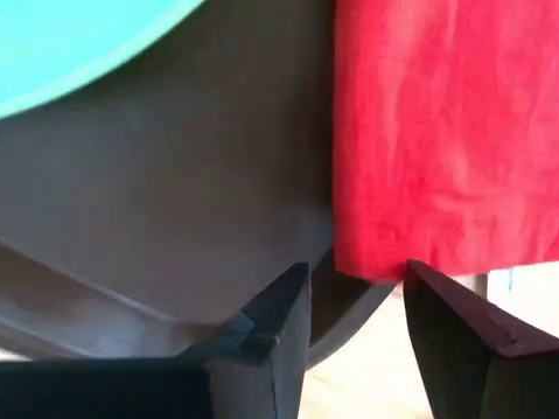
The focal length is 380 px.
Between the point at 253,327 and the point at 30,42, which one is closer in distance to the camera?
the point at 253,327

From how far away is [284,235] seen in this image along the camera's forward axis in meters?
0.14

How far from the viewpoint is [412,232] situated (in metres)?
0.12

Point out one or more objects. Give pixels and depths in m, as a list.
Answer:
- bare tray floor (174, 235): 0.142 m

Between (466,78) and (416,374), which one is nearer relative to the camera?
(466,78)

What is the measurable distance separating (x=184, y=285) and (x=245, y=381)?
4.26 inches

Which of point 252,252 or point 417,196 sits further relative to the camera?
point 252,252

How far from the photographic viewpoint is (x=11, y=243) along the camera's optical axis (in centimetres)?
13.9

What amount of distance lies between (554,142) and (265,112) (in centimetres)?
10.2

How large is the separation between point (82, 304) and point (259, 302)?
3.67 inches

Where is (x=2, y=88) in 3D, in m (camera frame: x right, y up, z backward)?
(-0.060, 0.026, -0.088)

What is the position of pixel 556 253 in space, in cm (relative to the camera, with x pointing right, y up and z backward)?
(10.7, -1.7, -13.4)

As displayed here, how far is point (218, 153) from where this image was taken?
13.3 cm

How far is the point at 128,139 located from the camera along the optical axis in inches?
5.13

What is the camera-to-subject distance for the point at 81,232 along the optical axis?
0.14 m

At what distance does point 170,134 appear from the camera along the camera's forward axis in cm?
13.0

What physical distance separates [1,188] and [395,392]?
0.18 metres

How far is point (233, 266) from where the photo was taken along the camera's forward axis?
147mm
